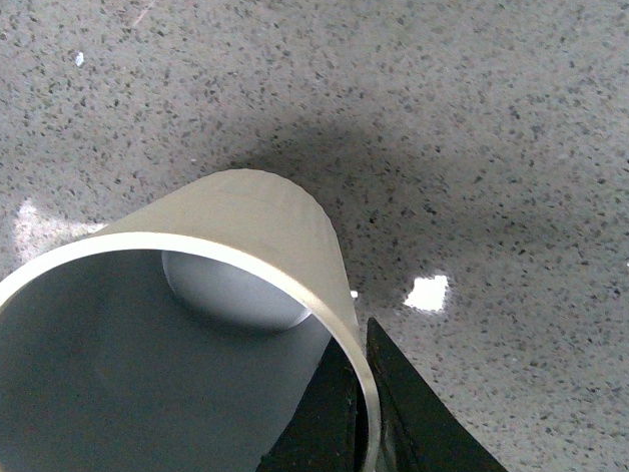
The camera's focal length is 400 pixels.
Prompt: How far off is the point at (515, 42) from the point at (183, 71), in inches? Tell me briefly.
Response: Estimated: 5.2 in.

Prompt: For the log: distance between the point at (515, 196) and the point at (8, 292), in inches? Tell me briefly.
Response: They're about 6.5 in apart.

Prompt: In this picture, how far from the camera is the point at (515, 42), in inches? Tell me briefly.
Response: The point at (515, 42) sits about 5.9 in away.

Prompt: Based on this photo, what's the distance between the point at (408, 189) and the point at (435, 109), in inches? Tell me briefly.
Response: Approximately 1.3 in.

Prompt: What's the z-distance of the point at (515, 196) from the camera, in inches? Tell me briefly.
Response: It's 6.3 in away.

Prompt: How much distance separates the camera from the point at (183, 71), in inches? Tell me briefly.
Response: Approximately 6.6 in.

